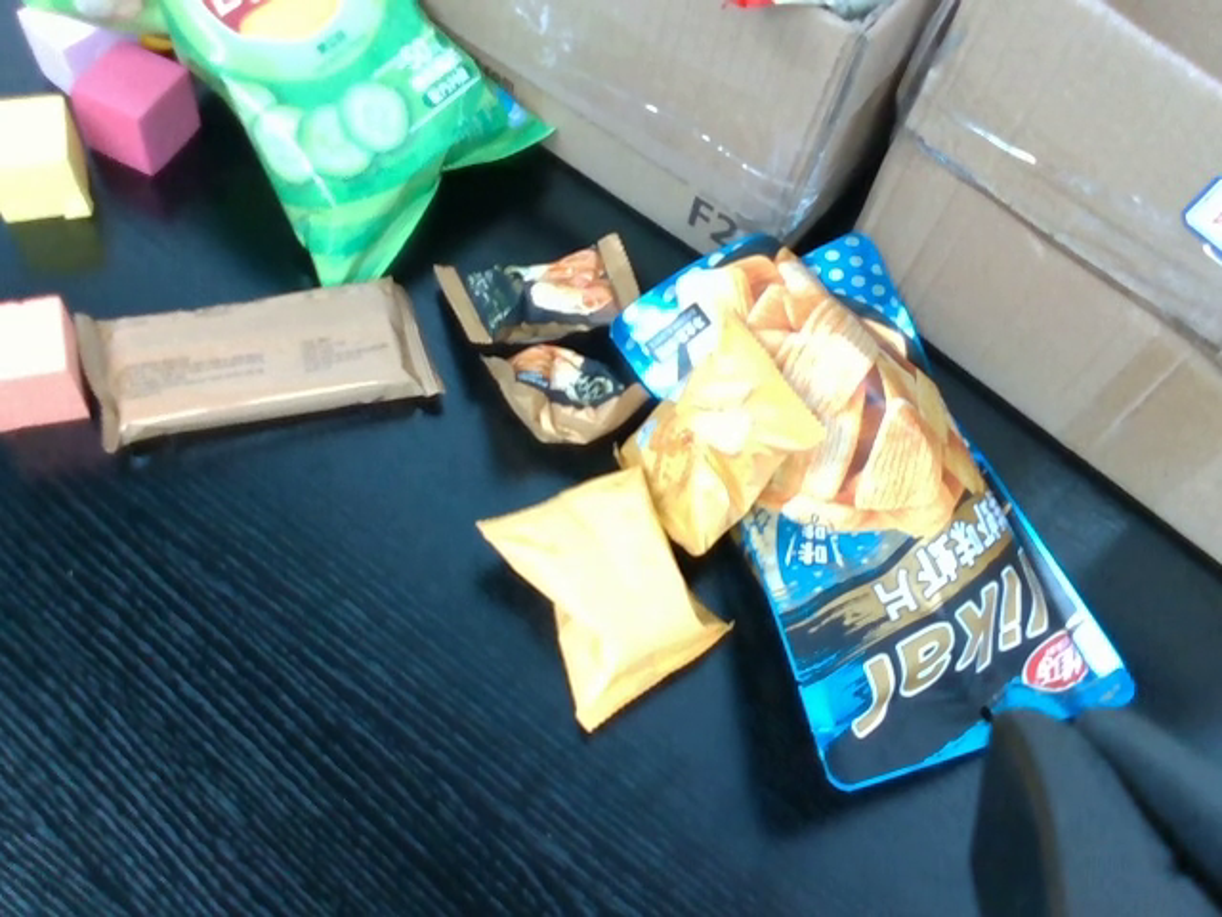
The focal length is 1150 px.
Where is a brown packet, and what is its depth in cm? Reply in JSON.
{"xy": [329, 348], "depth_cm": 48.8}
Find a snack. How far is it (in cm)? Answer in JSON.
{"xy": [506, 304], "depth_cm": 50.4}
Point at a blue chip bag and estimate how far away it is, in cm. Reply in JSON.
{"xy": [927, 612], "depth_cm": 43.4}
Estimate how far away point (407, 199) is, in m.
0.52
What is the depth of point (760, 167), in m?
0.50
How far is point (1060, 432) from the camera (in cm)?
53.6
